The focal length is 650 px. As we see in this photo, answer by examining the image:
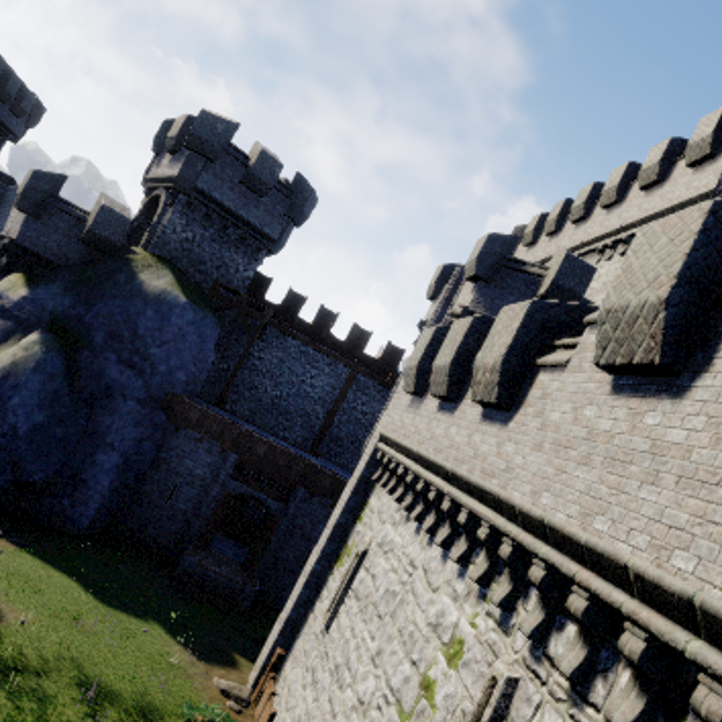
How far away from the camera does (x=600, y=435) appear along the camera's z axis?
7.48m

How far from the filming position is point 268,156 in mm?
30142

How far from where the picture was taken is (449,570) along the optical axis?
10.9 meters

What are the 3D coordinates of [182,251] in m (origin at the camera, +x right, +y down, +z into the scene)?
(-8.16, -4.98, 29.88)

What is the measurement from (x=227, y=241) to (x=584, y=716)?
90.9 feet

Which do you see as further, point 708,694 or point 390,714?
point 390,714

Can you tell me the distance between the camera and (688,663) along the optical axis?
5.39 meters

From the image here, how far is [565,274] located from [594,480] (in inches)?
719

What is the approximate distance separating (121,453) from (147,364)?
362cm

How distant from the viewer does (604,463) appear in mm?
7104

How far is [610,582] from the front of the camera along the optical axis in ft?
20.4

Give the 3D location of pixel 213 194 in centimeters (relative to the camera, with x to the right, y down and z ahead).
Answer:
(-669, -751, 2961)

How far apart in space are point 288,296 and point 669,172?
61.4 ft

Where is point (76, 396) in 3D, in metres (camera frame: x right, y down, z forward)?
(-10.55, 1.33, 24.15)

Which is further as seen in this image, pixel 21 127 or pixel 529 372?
pixel 21 127

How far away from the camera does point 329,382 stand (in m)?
33.8

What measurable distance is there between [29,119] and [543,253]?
35724 millimetres

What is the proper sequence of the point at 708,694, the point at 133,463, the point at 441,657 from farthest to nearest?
the point at 133,463 → the point at 441,657 → the point at 708,694

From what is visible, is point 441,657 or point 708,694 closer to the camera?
point 708,694

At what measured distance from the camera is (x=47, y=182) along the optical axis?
27.6 metres

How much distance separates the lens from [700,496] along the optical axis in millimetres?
5491

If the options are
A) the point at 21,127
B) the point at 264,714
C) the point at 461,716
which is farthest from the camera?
the point at 21,127

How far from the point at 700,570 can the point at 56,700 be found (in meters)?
14.2
